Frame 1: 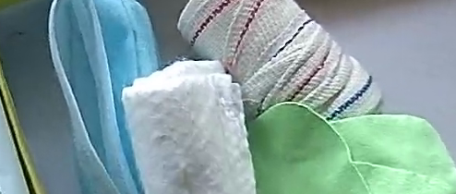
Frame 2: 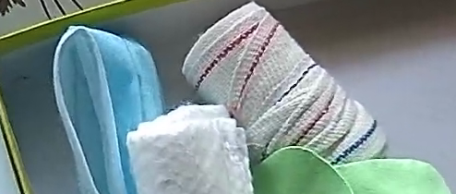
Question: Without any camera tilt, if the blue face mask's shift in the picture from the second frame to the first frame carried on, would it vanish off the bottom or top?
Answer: top

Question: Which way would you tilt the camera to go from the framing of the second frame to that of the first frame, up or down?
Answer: down

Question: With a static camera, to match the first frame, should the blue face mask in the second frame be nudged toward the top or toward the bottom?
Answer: toward the top

